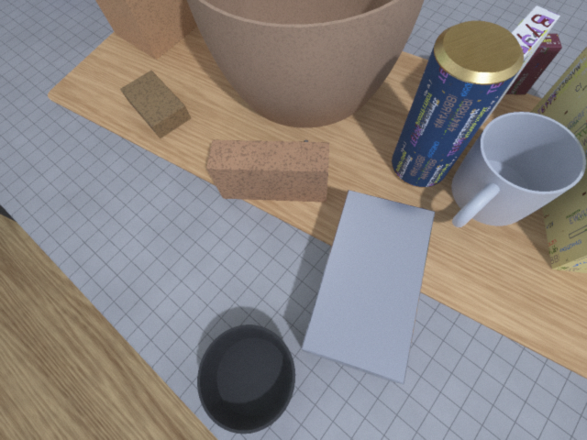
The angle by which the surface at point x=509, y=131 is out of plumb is 1 degree.
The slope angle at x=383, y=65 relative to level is 81 degrees.
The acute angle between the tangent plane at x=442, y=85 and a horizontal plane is 90 degrees.
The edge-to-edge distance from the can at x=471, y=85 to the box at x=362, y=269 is 0.04 m.
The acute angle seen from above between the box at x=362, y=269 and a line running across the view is 72 degrees.
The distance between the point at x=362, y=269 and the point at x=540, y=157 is 0.19 m.
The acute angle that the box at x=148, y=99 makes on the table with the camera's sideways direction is 50 degrees.
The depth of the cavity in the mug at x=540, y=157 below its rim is 0.06 m.
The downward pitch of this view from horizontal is 66 degrees.
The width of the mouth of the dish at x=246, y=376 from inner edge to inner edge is 0.07 m.
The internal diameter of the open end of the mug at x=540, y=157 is 0.07 m.
